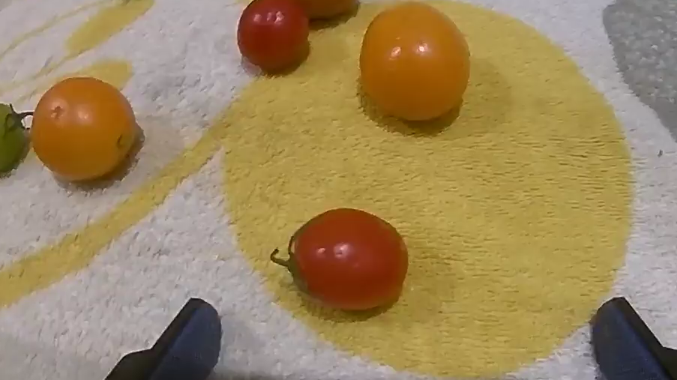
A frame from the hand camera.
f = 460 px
width (the glossy red tomato) (centimetres)	2.8
the glossy red tomato distance to camera (centimetres)	10.0
